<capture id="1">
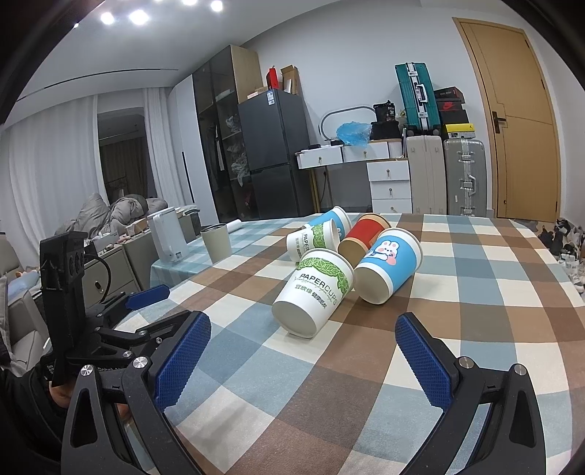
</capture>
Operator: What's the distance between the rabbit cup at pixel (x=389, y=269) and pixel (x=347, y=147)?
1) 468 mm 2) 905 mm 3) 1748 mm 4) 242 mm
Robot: 3)
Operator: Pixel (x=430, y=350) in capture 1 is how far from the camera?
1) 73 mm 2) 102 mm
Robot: 1)
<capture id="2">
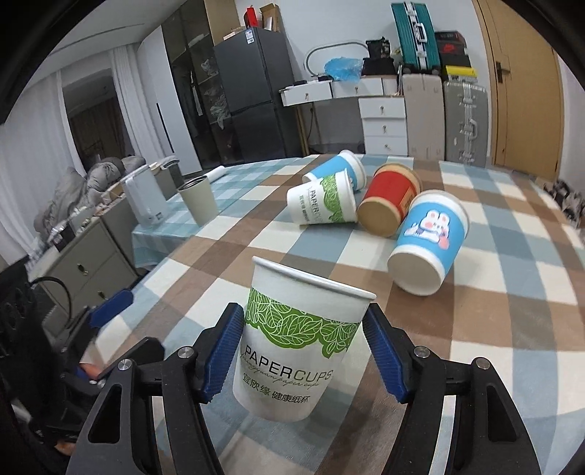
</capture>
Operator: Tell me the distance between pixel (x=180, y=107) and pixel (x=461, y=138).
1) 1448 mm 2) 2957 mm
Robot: 2)
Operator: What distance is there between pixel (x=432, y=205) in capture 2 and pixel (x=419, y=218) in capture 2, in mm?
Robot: 22 mm.
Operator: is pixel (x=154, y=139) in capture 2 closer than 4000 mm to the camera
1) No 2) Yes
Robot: 2)
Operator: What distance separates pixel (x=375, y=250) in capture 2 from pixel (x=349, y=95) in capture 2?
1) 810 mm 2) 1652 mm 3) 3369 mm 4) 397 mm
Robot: 2)
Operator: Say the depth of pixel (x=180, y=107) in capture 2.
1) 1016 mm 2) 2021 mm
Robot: 2)
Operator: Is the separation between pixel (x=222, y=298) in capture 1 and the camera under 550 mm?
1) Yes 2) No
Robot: 1)
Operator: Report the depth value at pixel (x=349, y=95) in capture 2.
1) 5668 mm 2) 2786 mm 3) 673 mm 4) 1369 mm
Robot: 4)
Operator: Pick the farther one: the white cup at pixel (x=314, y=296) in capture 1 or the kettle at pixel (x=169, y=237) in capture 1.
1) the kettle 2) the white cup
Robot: 1)
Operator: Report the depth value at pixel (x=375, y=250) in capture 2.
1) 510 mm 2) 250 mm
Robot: 2)
